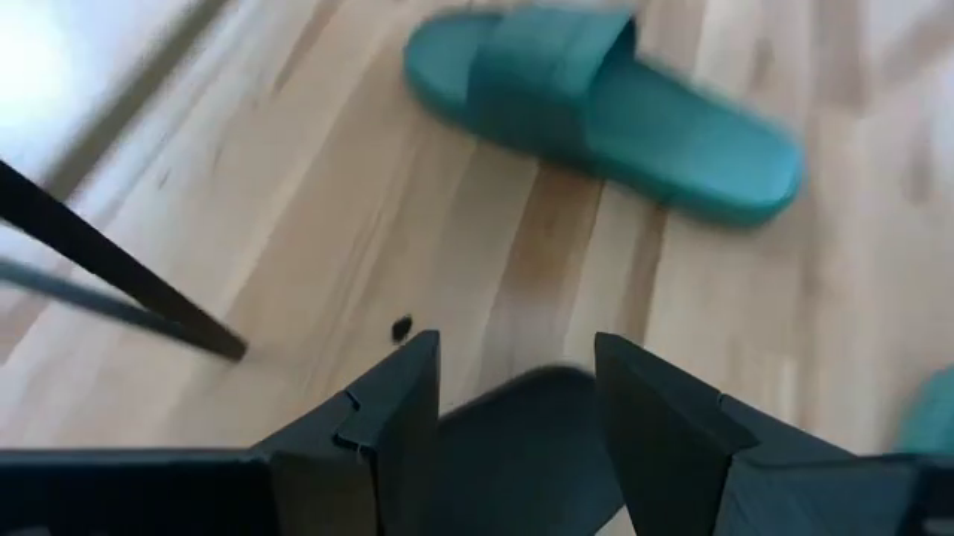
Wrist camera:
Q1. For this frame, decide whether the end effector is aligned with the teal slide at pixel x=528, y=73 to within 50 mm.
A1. No.

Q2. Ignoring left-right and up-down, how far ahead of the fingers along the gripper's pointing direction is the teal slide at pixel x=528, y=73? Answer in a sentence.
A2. The approach-axis offset between the TCP and the teal slide at pixel x=528, y=73 is 212 mm.

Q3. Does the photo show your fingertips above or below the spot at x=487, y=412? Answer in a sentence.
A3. In the photo, the fingertips are above the spot at x=487, y=412.

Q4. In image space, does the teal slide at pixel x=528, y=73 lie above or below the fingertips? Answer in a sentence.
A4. The teal slide at pixel x=528, y=73 appears above the fingertips in the photo.

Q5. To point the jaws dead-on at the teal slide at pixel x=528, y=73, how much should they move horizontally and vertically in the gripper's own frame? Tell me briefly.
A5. You'd move 18 mm to the right and 69 mm up.

